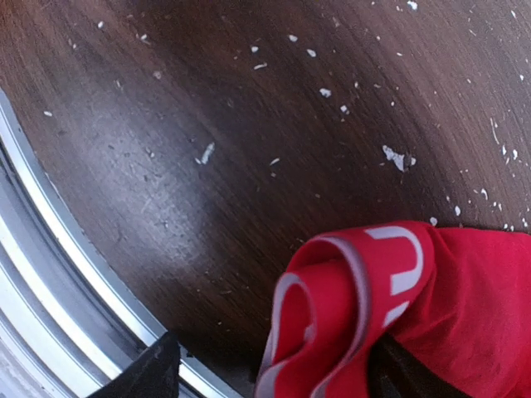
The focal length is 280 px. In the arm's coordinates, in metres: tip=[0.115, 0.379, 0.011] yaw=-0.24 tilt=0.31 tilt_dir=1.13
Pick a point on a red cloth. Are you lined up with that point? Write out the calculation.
Red cloth: at (446, 289)
Spot straight below the gripper: (273, 343)
Error right in the image ≈ 0.059 m
Error up in the image ≈ 0.022 m
Image right, in the arm's axes = (cos(yaw), sin(yaw)) = (cos(-0.24), sin(-0.24)) = (0.971, -0.238)
Image up, in the arm's axes = (-sin(yaw), cos(yaw)) = (0.238, 0.971)
Move = error right × image right + error up × image up = 0.059 × (0.971, -0.238) + 0.022 × (0.238, 0.971) = (0.063, 0.007) m
Target = tip + move = (0.115, 0.379) + (0.063, 0.007) = (0.178, 0.386) m
Distance to move = √(0.063² + 0.007²) = 0.063 m
Lined up (within 0.02 m)? 0.063 ≥ 0.02, so no
